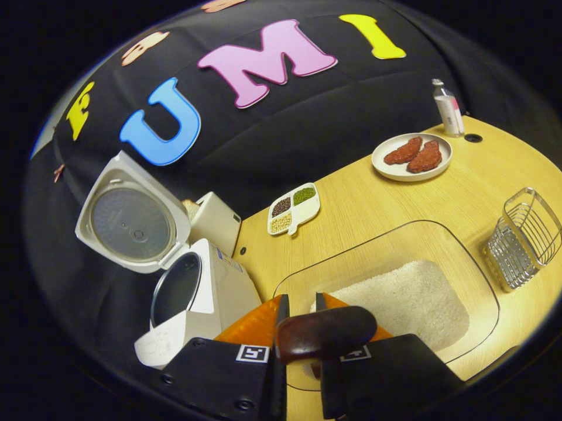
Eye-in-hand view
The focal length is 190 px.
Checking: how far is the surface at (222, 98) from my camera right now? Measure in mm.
approximately 465 millimeters

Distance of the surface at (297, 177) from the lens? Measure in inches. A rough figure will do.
approximately 25 inches

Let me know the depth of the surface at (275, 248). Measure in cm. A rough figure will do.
approximately 45 centimeters

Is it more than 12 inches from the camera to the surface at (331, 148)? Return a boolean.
true

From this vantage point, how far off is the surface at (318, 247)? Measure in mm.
approximately 366 millimeters

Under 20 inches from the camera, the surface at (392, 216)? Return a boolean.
true

